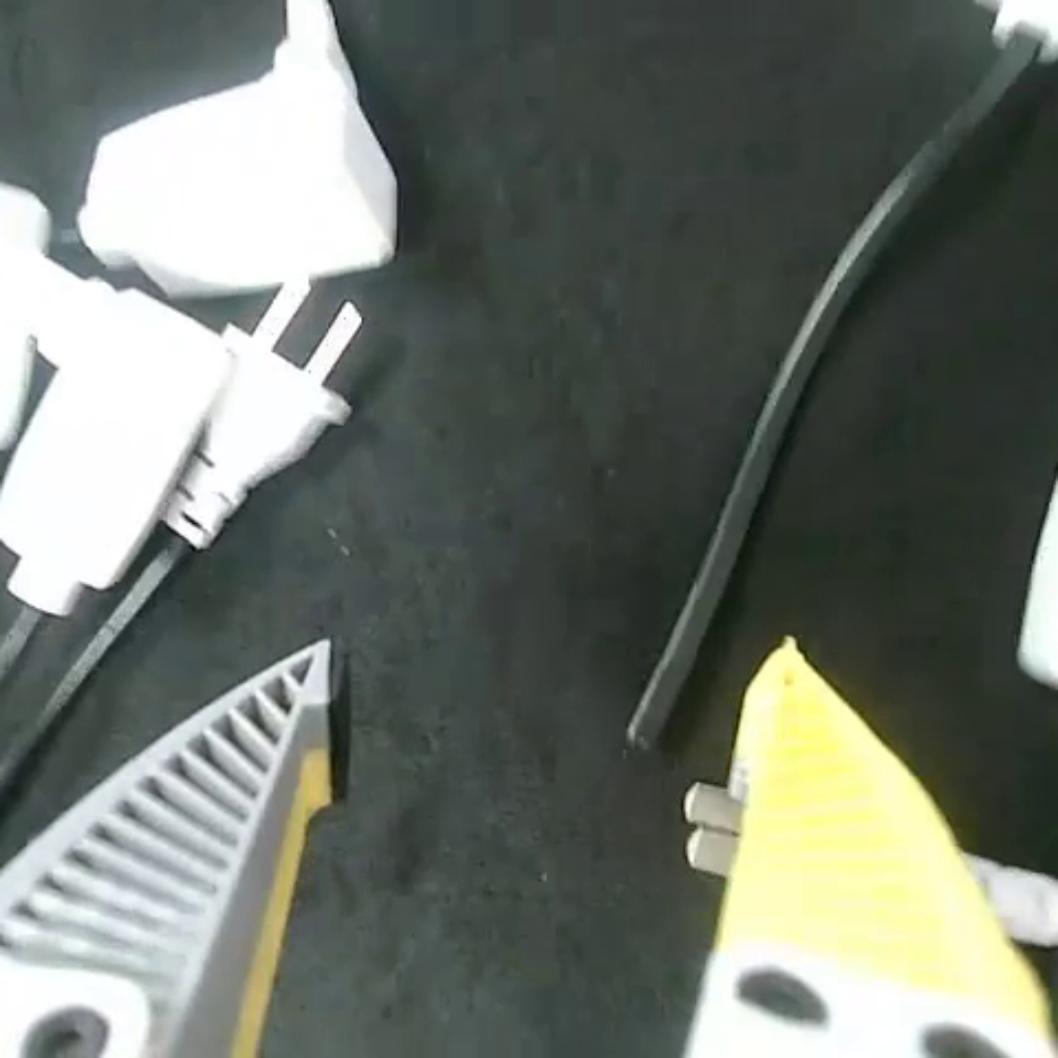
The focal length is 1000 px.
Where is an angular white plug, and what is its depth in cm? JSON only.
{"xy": [241, 175], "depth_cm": 17.5}
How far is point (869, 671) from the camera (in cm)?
16.2
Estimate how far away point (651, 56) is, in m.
0.191
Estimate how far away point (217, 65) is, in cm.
21.5
